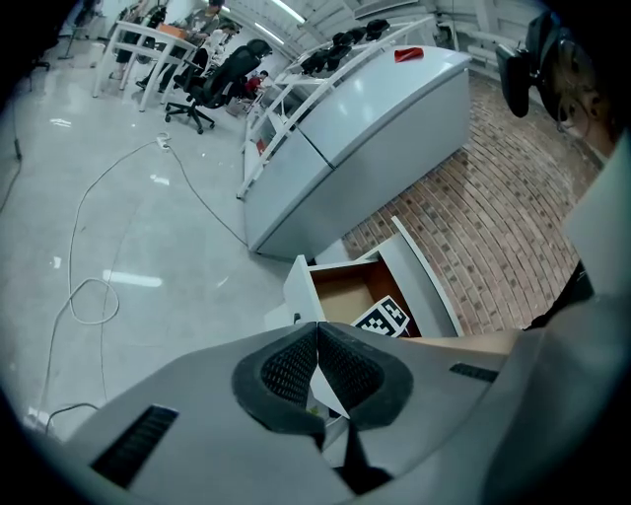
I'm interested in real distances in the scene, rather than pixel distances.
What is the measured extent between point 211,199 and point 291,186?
0.667m

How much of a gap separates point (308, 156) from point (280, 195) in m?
0.241

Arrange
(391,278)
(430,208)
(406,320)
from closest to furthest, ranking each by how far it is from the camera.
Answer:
(406,320)
(391,278)
(430,208)

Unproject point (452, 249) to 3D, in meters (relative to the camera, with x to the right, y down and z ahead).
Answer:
(0.776, -0.007, 0.679)

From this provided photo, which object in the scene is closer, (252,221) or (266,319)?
(266,319)

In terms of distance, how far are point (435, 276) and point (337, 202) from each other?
1.970ft

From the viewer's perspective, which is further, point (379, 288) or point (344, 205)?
point (344, 205)

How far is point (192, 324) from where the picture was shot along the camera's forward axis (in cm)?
48.7

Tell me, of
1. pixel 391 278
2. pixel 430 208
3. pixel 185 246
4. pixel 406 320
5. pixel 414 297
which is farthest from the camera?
pixel 430 208

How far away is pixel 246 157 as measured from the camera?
127.3 cm

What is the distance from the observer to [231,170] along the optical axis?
1232mm

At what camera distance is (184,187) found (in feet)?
2.555

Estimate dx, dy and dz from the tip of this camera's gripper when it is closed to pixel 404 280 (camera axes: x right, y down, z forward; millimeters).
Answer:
(223, 26, 243)

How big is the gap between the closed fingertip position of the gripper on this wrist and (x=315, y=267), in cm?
25.5

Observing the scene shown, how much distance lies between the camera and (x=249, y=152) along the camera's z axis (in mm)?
1326

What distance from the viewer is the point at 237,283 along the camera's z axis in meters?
0.739

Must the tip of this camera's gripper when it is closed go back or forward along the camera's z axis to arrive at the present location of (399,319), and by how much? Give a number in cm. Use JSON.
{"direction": "forward", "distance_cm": 13.6}

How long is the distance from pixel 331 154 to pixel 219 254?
770 millimetres

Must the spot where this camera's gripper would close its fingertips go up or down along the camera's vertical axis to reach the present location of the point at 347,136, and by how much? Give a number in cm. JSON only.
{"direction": "up", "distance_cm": 51.7}

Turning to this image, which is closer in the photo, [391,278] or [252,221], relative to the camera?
[391,278]

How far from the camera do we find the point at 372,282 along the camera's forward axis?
0.498m

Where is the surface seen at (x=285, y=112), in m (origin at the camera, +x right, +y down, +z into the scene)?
(-0.380, -1.689, 1.422)

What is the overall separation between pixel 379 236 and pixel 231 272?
968 millimetres

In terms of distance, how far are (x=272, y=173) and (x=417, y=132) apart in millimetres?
811

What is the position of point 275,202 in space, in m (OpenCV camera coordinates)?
(-0.218, -0.255, 0.759)

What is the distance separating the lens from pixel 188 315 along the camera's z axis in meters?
0.495

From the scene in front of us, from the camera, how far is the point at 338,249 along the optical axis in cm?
118.2
